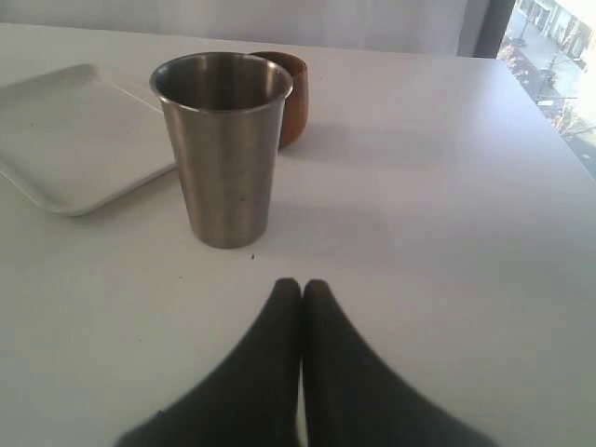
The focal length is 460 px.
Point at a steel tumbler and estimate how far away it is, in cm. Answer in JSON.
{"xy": [224, 154], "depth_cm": 27.8}
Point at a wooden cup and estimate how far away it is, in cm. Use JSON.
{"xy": [296, 107], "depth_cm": 43.8}
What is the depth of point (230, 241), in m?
0.341
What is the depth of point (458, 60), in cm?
70.0
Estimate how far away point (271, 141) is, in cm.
29.4
